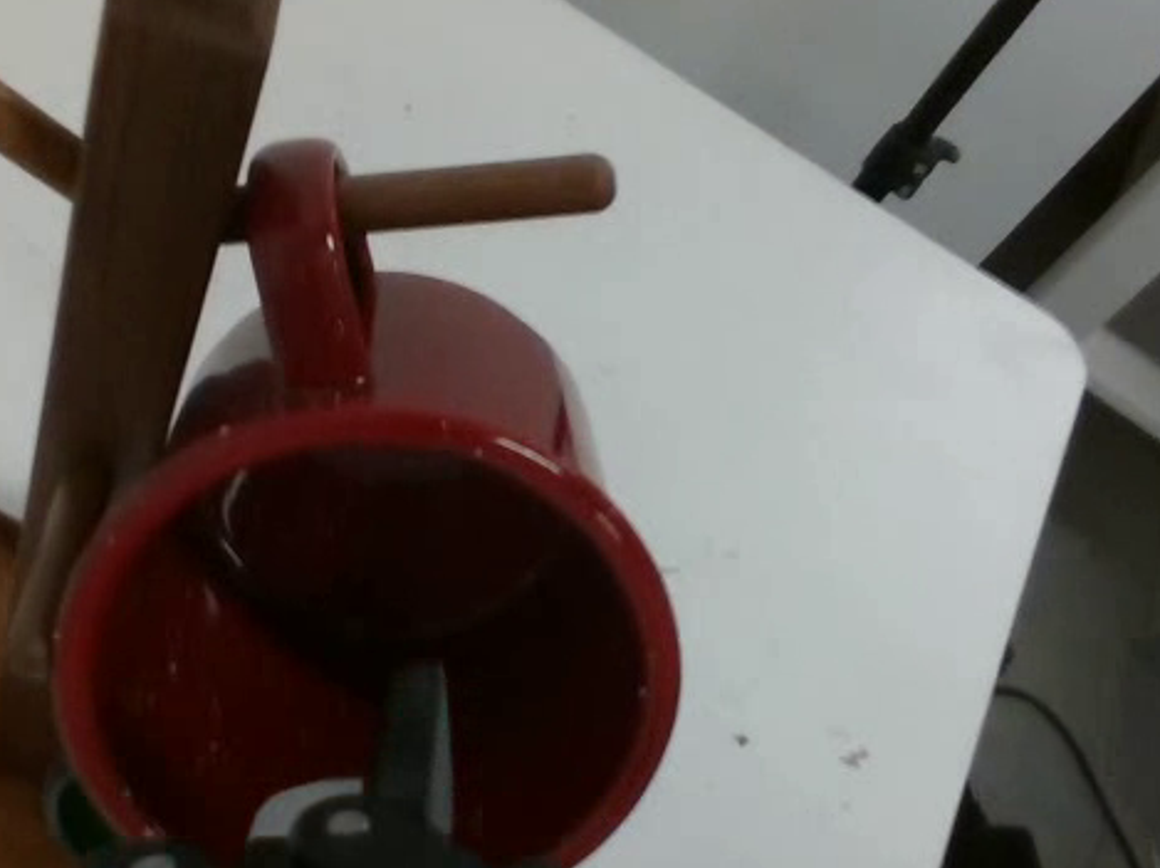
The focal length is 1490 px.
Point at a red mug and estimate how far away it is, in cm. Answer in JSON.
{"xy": [369, 500], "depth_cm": 29.8}
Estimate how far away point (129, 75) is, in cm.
23.1
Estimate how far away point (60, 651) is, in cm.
23.1
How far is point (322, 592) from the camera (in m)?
0.306
